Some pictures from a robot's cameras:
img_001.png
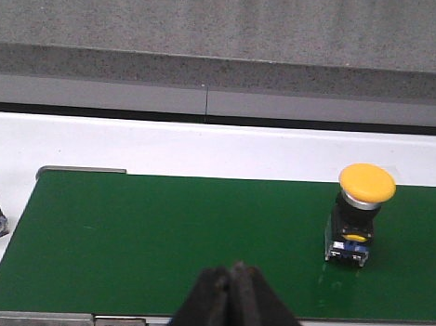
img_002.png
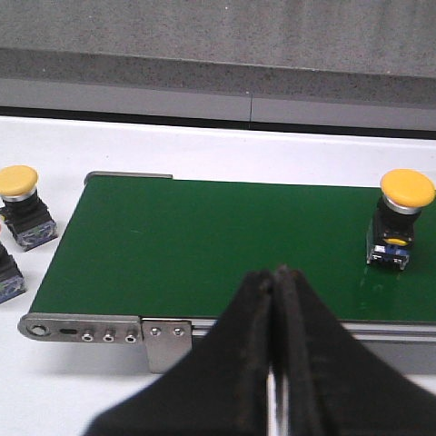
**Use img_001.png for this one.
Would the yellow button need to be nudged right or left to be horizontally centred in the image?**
Left.

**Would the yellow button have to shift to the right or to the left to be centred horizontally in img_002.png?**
Left.

